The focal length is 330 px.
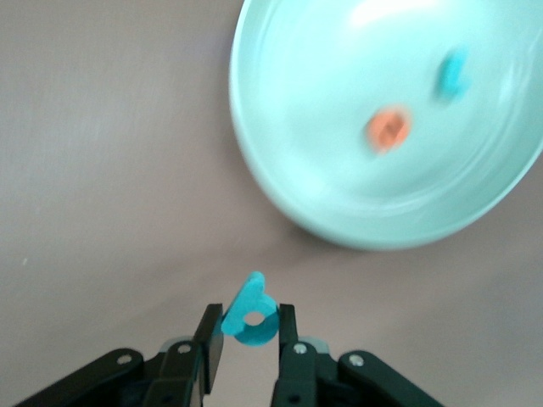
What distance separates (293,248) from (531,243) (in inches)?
7.16

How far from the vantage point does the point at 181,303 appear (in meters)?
0.242

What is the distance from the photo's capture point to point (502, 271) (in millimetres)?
252

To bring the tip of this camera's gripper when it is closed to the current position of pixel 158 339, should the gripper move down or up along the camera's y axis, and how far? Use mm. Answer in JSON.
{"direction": "down", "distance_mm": 43}

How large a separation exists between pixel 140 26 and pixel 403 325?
0.917ft

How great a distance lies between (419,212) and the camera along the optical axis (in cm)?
22.3

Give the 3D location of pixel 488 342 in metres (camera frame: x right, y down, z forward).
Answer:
(0.177, 0.113, 0.268)

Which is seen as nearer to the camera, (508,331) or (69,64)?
(69,64)

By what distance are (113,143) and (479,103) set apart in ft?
0.783

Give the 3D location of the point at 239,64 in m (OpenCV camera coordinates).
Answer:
(-0.019, -0.077, 0.180)

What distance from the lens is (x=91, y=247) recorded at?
22.6cm

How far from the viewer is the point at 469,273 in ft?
0.822

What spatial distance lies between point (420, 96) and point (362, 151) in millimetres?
50

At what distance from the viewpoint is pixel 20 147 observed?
20.6cm

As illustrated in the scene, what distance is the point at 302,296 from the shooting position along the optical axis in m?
0.247

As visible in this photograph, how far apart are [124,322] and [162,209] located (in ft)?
0.308

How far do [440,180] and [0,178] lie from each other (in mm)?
291

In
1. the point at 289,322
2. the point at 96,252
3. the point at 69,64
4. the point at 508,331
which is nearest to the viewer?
the point at 289,322

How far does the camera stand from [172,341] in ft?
0.819

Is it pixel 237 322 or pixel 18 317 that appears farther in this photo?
pixel 18 317

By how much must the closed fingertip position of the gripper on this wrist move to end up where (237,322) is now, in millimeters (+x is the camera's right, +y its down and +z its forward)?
(-6, -7, -16)

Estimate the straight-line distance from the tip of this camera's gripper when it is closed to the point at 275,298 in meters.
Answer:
0.083

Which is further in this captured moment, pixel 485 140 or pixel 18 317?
pixel 18 317

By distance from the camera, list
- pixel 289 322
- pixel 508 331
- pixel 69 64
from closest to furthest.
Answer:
1. pixel 289 322
2. pixel 69 64
3. pixel 508 331

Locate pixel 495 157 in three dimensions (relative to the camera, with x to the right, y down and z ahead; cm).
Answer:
(14.6, -3.1, 21.4)

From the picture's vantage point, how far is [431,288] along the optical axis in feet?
0.827

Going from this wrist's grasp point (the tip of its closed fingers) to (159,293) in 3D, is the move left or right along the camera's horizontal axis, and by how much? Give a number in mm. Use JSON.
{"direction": "left", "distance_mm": 73}
